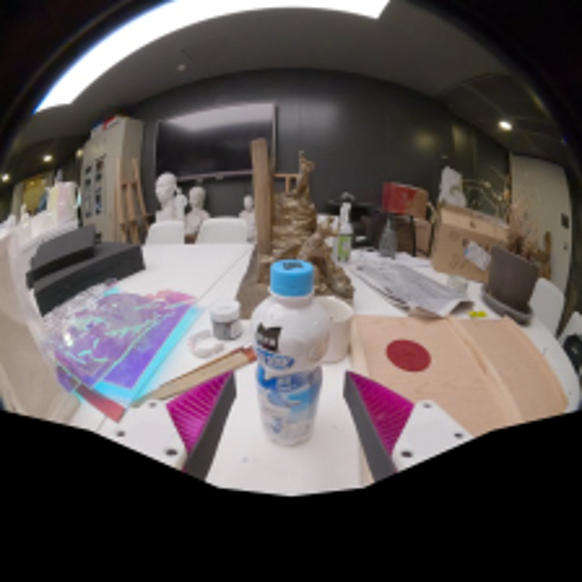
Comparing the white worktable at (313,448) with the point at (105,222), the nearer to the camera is the white worktable at (313,448).
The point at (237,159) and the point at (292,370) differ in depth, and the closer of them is the point at (292,370).
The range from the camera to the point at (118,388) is 0.24 m.
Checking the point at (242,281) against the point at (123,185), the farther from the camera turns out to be the point at (123,185).
